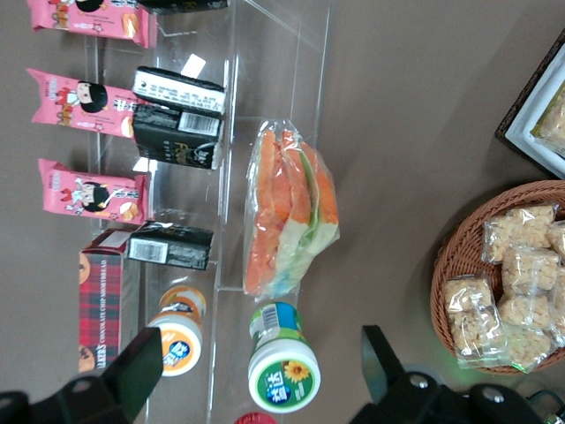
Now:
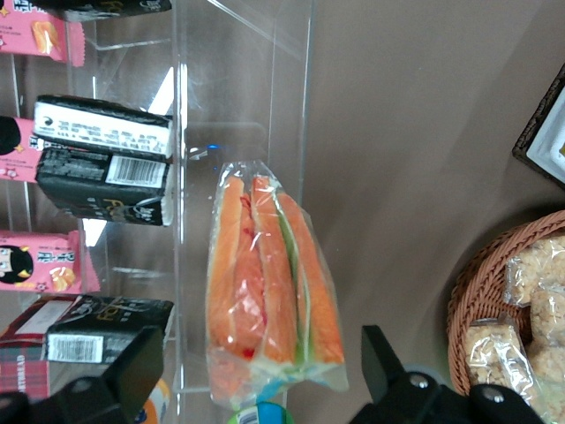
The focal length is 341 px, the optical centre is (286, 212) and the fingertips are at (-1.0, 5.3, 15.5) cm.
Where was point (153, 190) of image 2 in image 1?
[210, 137]
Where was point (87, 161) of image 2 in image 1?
[166, 114]
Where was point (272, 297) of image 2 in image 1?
[296, 193]
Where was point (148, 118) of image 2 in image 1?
[210, 85]
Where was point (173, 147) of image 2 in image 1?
[226, 108]
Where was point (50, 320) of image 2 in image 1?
[120, 241]
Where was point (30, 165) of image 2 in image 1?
[112, 121]
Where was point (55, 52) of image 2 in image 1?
[136, 37]
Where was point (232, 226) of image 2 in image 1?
[269, 157]
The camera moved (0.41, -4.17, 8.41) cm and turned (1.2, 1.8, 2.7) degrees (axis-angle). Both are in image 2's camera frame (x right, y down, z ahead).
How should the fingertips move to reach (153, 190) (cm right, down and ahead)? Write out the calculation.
In image 1: (210, 137)
Lens distortion: small
With the camera's turn undone = (210, 137) rotated by (-1.2, -1.8, -2.7) degrees = (196, 148)
Shift in x = 196 − 153 = 43 px
Pixels from centre = 196 − 286 = -90 px
Depth = (focal length × move right − pixels from centre × move ahead) / shift = (341 × 0.41 − (-90) × 8.41) / 43 = (139.81 − (-756.9)) / 43 = 896.71 / 43 = 20.9 cm
Right of the camera = (x − centre x) × depth / focal length = (153 − 286) × 20.9 / 341 = -8.2 cm
Down from the camera = (y − centre y) × depth / focal length = (190 − 212) × 20.9 / 341 = -1.3 cm
From the fingertips = (right, down, depth) − fingertips = (-8.2, -1.3, 20.9) − (-1.0, 5.3, 15.5) = (-7.2, -6.6, 5.4) cm
Between the fingers? no
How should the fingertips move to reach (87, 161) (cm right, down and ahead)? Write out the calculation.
In image 1: (166, 114)
Lens distortion: small
With the camera's turn undone = (166, 114) rotated by (-1.2, -1.8, -2.7) degrees = (150, 127)
Shift in x = 150 − 87 = 63 px
Pixels from centre = 150 − 286 = -136 px
Depth = (focal length × move right − pixels from centre × move ahead) / shift = (341 × 0.41 − (-136) × 8.41) / 63 = (139.81 − (-1143.76)) / 63 = 1283.57 / 63 = 20.4 cm
Right of the camera = (x − centre x) × depth / focal length = (87 − 286) × 20.4 / 341 = -11.9 cm
Down from the camera = (y − centre y) × depth / focal length = (161 − 212) × 20.4 / 341 = -3.1 cm
From the fingertips = (right, down, depth) − fingertips = (-11.9, -3.1, 20.4) − (-1.0, 5.3, 15.5) = (-10.9, -8.4, 4.9) cm
Between the fingers? no
